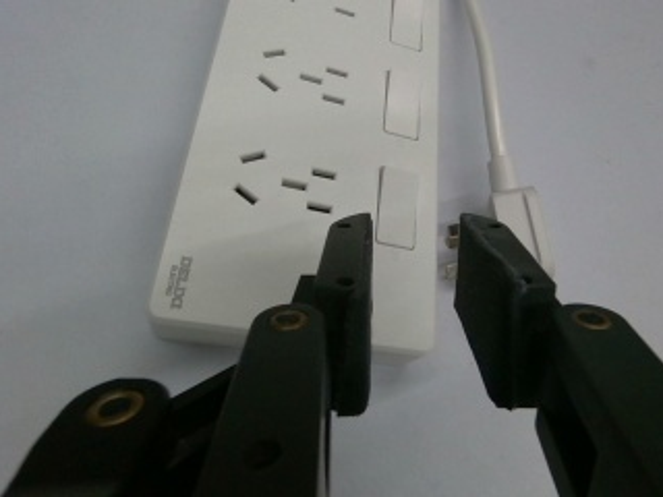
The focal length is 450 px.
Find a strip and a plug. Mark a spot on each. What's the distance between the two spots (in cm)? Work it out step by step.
Strip: at (289, 156), depth ≈ 15.1 cm
Plug: at (521, 212), depth ≈ 16.5 cm
Difference in the image plane ≈ 8.4 cm
Depth difference = 16.5 − 15.1 = 1.4 cm
Total distance = √(difference in the image plane² + depth difference²) = √(8.4² + 1.4²) = 8.5 cm
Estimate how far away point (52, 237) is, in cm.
14.2
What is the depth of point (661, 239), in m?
0.237
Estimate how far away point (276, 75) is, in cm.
16.1
